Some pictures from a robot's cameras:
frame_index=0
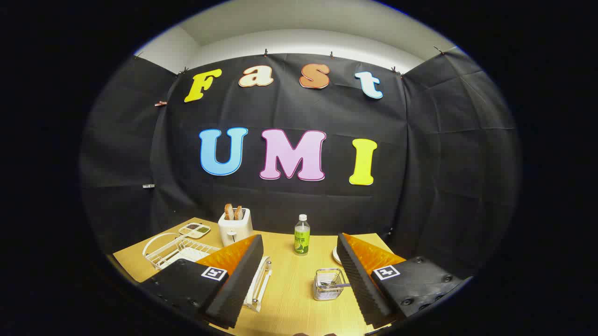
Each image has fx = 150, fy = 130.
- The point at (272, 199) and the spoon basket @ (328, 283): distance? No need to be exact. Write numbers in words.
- five hundred sixty-nine millimetres
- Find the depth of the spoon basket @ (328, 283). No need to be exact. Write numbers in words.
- three hundred forty-one millimetres
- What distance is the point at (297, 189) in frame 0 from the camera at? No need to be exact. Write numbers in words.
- eight hundred eleven millimetres
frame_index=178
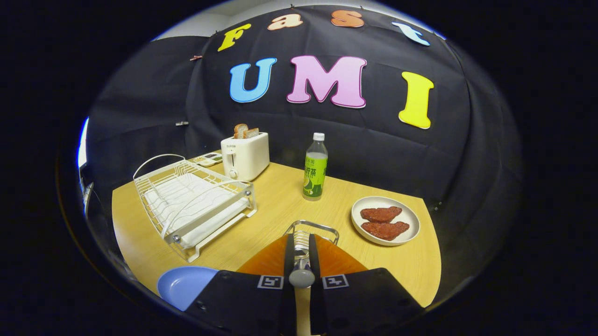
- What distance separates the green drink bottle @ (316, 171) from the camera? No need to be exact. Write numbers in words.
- three hundred ninety-seven millimetres
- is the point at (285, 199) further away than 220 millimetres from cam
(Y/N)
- Y
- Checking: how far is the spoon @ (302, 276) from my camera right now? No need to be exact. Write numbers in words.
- sixty-seven millimetres
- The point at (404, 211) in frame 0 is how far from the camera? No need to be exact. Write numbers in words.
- eight hundred forty-one millimetres
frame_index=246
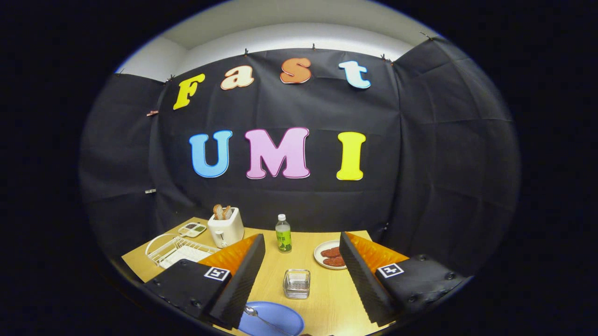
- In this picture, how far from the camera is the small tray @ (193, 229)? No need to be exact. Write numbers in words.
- six hundred forty-nine millimetres
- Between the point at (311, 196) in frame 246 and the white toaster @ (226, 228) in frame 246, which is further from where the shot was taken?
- the point at (311, 196) in frame 246
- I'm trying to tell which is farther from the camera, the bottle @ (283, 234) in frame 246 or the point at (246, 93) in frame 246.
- the point at (246, 93) in frame 246
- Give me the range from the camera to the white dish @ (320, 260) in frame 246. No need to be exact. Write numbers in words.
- five hundred fifteen millimetres
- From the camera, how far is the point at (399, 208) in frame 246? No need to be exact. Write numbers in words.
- eight hundred twenty-five millimetres
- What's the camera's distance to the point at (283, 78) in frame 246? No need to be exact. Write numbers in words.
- seven hundred thirty-eight millimetres
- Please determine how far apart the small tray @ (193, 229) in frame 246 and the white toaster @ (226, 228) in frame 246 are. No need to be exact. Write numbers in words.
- three hundred forty-eight millimetres
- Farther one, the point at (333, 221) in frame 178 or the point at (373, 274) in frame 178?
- the point at (333, 221) in frame 178
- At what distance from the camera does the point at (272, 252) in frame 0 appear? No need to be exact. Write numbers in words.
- five hundred sixty-six millimetres
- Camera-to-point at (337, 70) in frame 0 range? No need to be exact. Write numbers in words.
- seven hundred eighty-three millimetres
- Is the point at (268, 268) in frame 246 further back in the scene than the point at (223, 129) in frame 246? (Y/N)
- N
